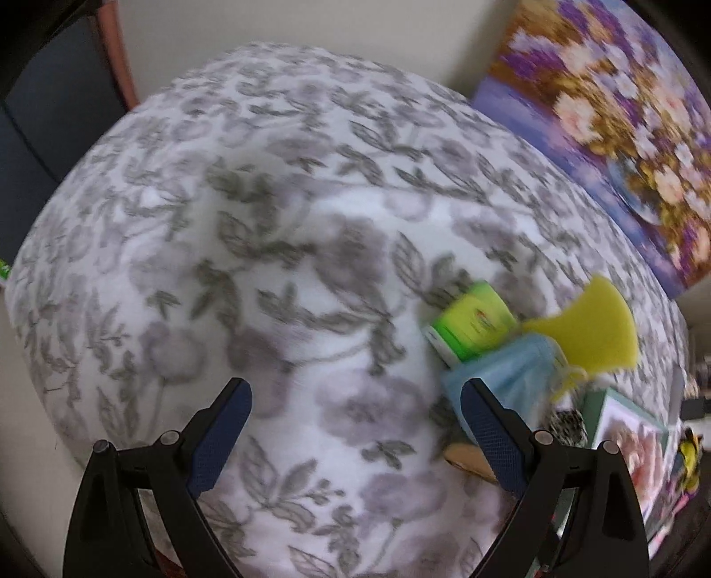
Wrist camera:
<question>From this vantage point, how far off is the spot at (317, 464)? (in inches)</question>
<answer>6.4 in</answer>
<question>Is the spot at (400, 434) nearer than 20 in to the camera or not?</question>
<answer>yes</answer>
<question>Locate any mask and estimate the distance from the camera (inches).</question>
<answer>(510, 373), 5.7 in</answer>
